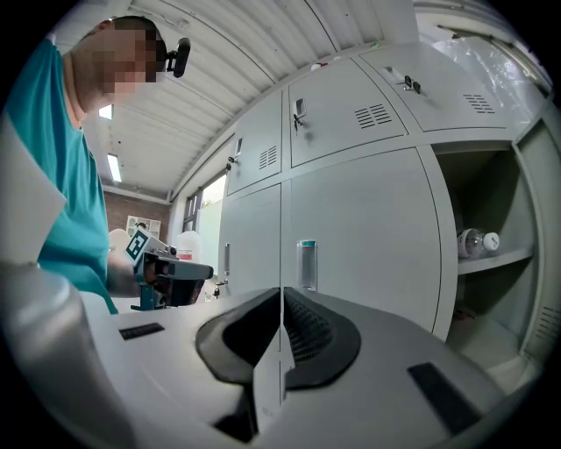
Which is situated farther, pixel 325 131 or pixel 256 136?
pixel 256 136

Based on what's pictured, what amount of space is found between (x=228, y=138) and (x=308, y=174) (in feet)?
6.43

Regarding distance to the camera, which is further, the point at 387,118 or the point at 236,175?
the point at 236,175

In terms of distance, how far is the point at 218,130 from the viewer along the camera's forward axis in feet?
5.52

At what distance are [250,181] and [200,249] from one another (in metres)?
1.32

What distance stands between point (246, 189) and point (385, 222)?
14.68 inches

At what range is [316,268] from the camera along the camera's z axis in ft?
0.78

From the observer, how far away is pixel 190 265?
0.20m

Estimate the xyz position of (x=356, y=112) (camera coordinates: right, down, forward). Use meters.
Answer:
(0.168, -0.251, 0.223)

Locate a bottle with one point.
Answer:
(473,242)

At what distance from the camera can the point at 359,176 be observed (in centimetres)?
21.1

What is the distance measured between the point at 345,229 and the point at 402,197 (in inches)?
4.26

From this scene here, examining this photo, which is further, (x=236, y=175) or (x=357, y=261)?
(x=236, y=175)

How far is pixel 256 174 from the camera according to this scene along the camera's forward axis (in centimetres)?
39.0

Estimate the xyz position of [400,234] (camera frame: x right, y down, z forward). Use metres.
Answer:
(0.180, 0.017, 0.162)

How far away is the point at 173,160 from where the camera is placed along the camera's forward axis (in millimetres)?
2205

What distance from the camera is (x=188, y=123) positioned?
4.700 feet

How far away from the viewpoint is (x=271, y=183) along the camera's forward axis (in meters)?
0.34
